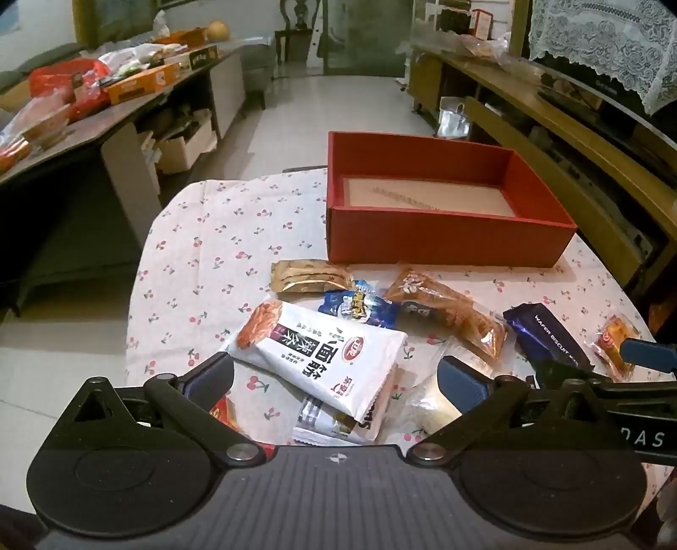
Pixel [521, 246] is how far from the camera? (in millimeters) 304 millimeters
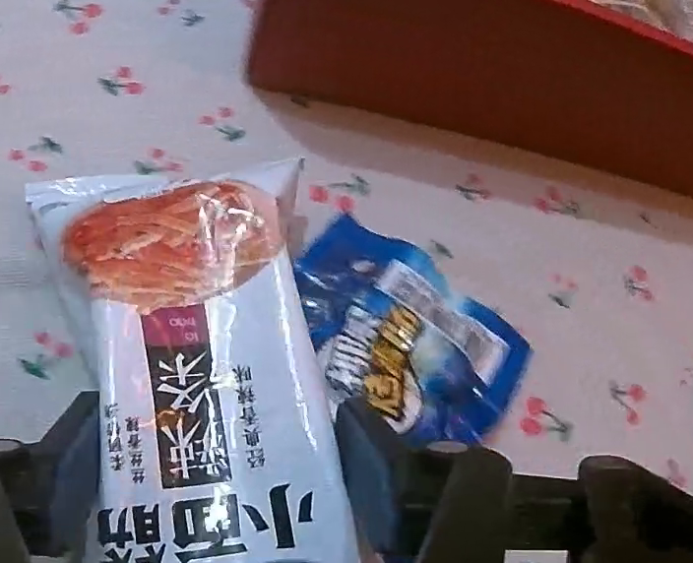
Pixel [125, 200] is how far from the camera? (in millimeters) 159 millimeters
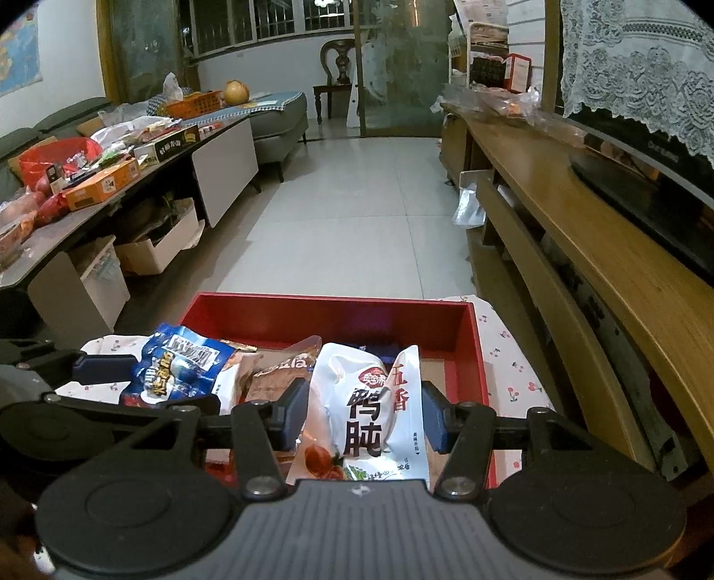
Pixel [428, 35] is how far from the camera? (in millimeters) 1823 millimeters
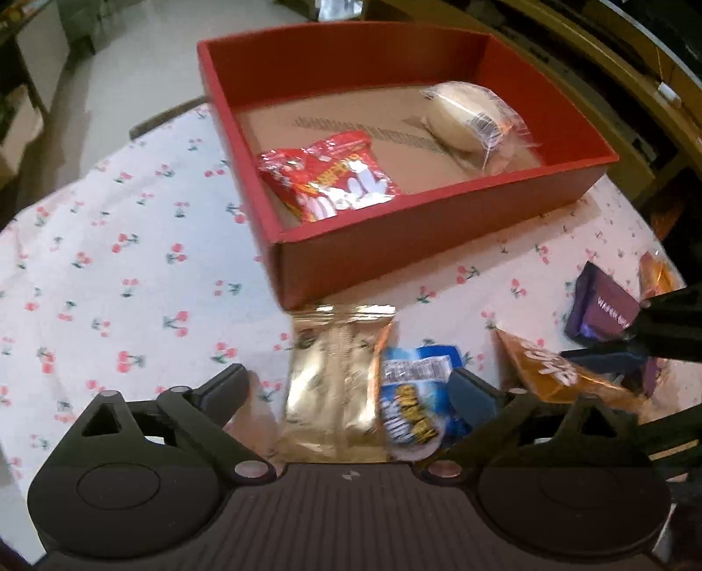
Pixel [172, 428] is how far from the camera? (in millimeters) 75 millimeters
